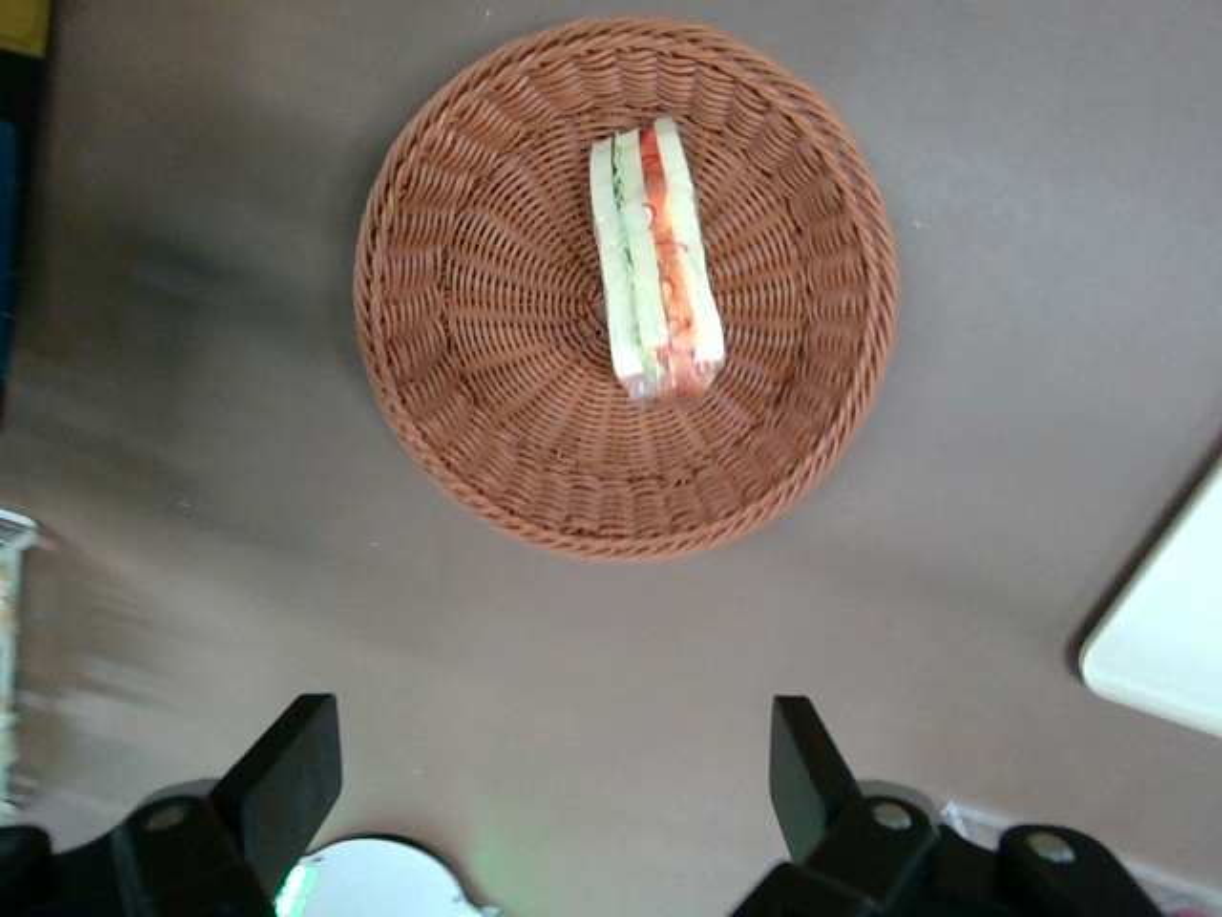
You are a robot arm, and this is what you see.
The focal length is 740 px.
Camera distance of the cream tray? Answer in a sentence.
The distance between the lens and the cream tray is 521 mm.

Can you estimate how wide the sandwich actually is? Answer in a sentence.
Side to side, the width of the sandwich is about 51 mm.

What's the actual width across the round reddish-brown basket? Answer in a sentence.
Measured across, the round reddish-brown basket comes to 289 mm.

Find which of the round reddish-brown basket and the sandwich lies farther from the camera. Answer in a sentence.
Of the round reddish-brown basket and the sandwich, the one with the larger depth is the round reddish-brown basket.

